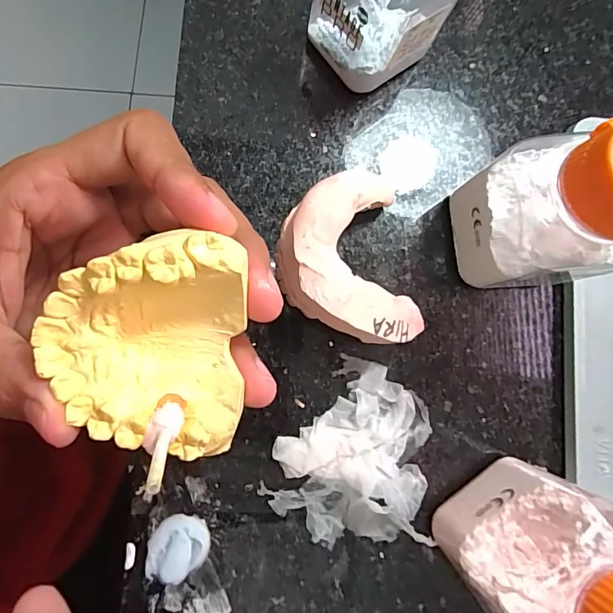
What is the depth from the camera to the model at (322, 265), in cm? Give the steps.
Edge pixels: (362, 169), (363, 342)
True size across the view: about 6.3 cm
Size in pixels = sqrt((363 - 362)^2 + (342 - 169)^2) = 173 px
Focal length: about 430 px
Distance from the camera = focal length * true size / size in pixels = 430 * 6.3 / 173 = 15.7 cm
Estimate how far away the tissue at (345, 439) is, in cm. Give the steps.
Edge pixels: (341, 355), (340, 537)
True size across the view: about 6.4 cm
Size in pixels = sqrt((341 - 340)^2 + (537 - 355)^2) = 182 px
Distance from the camera = focal length * true size / size in pixels = 430 * 6.4 / 182 = 15.1 cm
